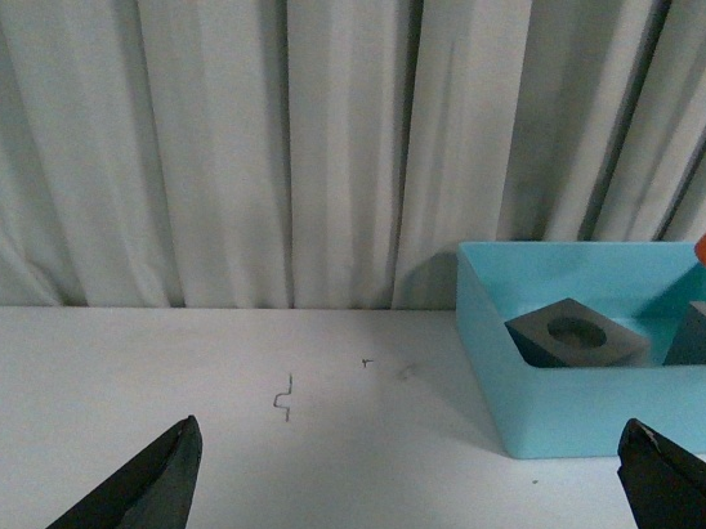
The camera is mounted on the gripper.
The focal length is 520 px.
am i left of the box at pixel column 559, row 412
yes
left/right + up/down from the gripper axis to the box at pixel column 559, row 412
right 0.153 m / down 0.196 m
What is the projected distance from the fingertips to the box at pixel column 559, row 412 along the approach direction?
0.231 m
